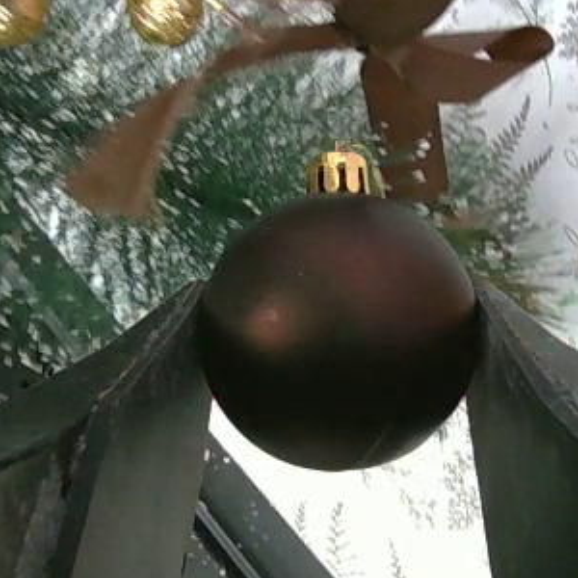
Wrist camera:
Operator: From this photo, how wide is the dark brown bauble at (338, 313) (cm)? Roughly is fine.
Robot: About 5 cm.
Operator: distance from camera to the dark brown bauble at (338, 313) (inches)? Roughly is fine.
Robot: About 5 in.
